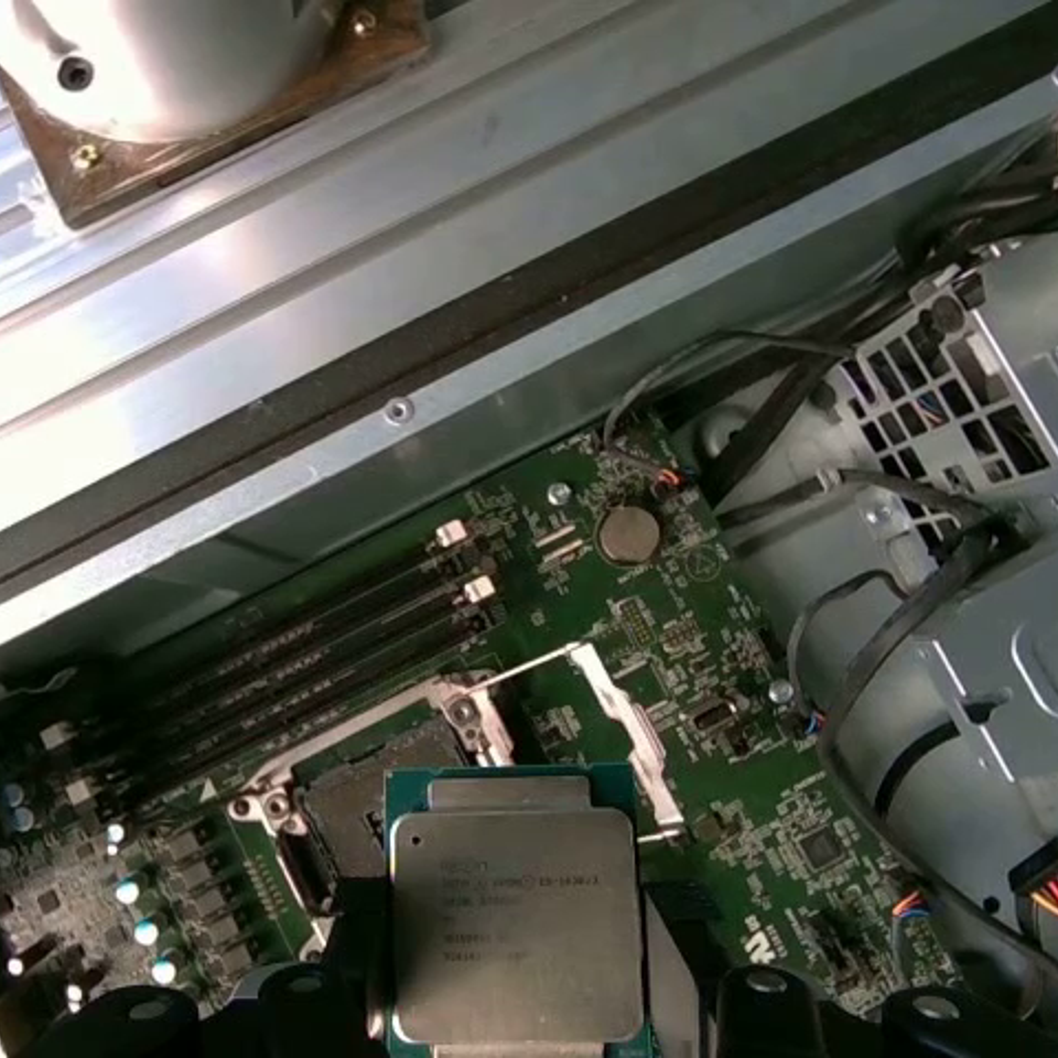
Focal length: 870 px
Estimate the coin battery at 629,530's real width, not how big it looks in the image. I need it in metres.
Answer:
About 0.021 m.
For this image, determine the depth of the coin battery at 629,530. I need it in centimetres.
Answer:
About 29.7 cm.
